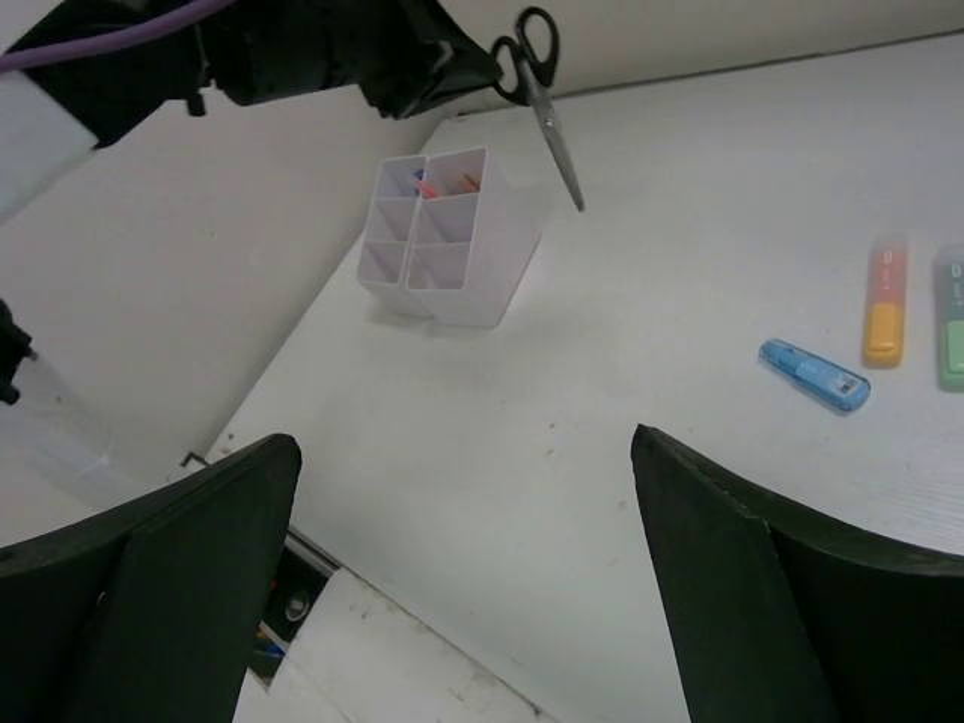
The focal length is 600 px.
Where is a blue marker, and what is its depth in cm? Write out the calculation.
Location: (835, 384)
Edge pixels: (759, 350), (865, 401)
Span in pixels = sqrt((865 - 759)**2 + (401 - 350)**2) = 118 px
Actual span ~ 8.5 cm
Distance = focal length * actual span / span in pixels = 600 * 8.5 / 118 = 43.2 cm
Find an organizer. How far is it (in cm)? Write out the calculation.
Location: (446, 256)
Edge pixels: (433, 314), (472, 149)
Span in pixels = sqrt((472 - 433)**2 + (314 - 149)**2) = 170 px
Actual span ~ 19.0 cm
Distance = focal length * actual span / span in pixels = 600 * 19.0 / 170 = 67.1 cm
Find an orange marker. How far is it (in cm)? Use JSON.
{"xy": [889, 255], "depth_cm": 45.6}
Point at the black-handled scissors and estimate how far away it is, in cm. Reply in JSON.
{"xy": [533, 71], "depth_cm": 42.2}
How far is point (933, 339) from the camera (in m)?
0.42
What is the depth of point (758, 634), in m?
0.08
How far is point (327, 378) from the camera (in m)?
0.80
